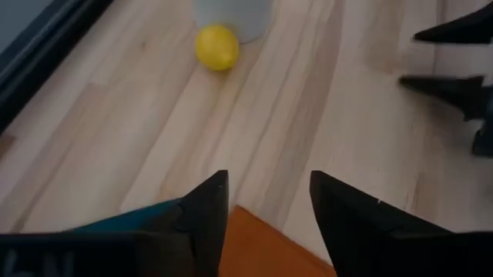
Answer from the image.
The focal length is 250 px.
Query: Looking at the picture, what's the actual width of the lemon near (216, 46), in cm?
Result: Just about 4.4 cm.
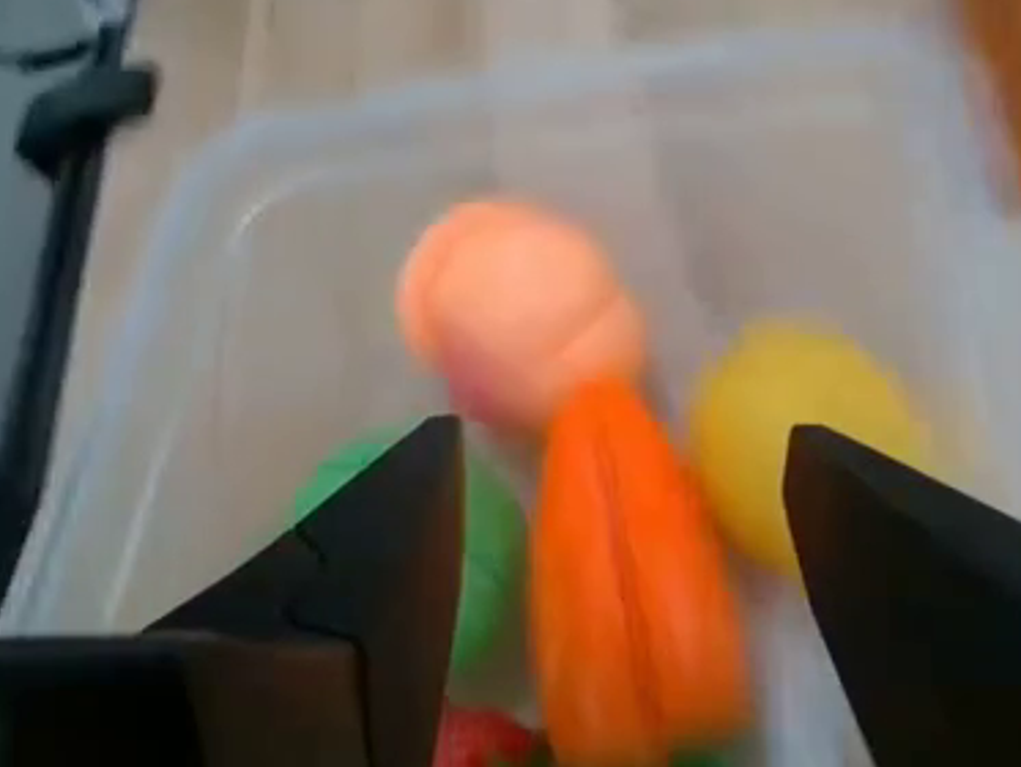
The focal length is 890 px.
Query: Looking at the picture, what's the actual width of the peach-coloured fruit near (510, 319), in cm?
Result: Just about 4.6 cm.
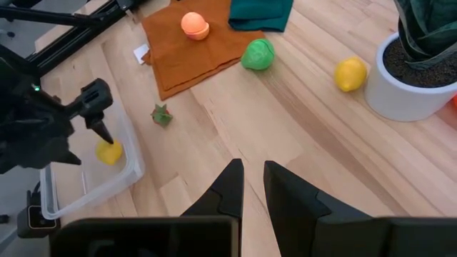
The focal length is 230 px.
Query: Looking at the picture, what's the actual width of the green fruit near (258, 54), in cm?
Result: Just about 5.3 cm.
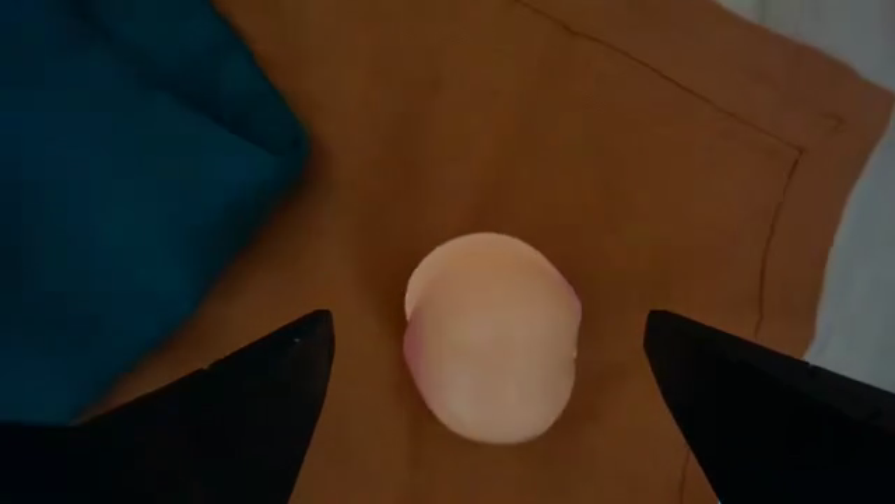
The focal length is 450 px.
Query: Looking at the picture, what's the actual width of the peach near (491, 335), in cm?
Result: Just about 4.8 cm.
